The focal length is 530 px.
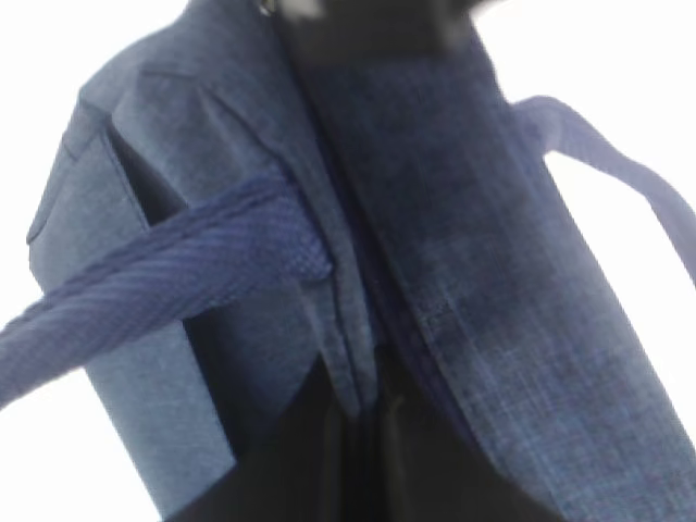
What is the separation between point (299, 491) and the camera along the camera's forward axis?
0.07m

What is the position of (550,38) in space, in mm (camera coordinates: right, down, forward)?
(131, -132, 348)

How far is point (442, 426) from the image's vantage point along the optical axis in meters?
0.09

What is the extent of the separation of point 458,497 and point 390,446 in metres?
0.01

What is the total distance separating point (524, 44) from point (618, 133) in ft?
0.29

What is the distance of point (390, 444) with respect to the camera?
7.8 centimetres

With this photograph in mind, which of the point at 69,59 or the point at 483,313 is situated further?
the point at 69,59

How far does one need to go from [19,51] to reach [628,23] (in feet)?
1.22

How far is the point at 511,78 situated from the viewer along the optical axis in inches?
13.37

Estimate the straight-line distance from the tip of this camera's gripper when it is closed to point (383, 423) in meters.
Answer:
0.04

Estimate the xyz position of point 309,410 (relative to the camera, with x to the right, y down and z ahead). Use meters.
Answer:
(-0.006, 0.028, 0.090)

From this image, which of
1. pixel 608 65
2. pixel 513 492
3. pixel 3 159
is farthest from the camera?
pixel 608 65

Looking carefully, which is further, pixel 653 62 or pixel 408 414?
pixel 653 62

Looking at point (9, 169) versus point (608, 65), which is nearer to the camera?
point (9, 169)

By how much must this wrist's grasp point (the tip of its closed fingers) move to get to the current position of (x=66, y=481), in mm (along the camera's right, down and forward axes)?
(-147, 87, 158)

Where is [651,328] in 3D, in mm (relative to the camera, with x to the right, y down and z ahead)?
(200, 57, 356)

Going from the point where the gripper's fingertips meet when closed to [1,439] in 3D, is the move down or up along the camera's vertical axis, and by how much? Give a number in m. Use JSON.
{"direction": "down", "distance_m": 0.064}

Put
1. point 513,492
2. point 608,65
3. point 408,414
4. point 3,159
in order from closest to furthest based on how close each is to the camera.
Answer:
1. point 513,492
2. point 408,414
3. point 3,159
4. point 608,65

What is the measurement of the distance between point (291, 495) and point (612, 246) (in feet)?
1.12

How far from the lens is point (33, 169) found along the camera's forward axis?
285 mm

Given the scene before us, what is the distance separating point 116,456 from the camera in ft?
0.93

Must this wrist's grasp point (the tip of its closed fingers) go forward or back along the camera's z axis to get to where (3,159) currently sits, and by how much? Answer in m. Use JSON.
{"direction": "forward", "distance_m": 0.162}

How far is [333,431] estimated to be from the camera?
81 millimetres

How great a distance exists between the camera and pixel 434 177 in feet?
0.34

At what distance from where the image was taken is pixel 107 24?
29.5cm

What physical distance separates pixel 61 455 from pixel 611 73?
0.40 metres

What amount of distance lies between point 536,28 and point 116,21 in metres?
0.25
